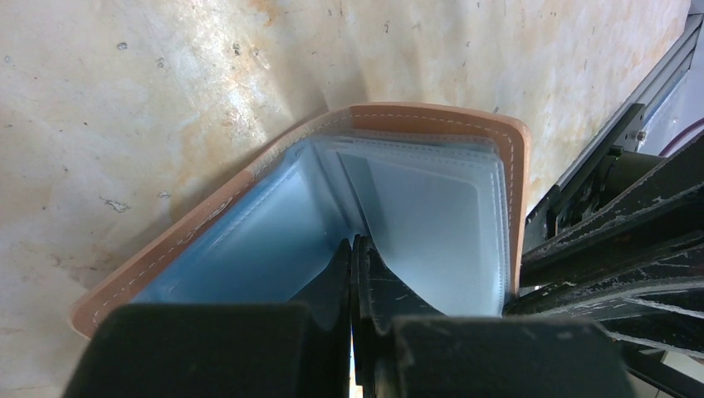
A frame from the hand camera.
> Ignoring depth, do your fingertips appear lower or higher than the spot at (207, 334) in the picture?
Higher.
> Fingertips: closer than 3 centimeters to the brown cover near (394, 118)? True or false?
False.
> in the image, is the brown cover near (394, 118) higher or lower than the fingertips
Higher.
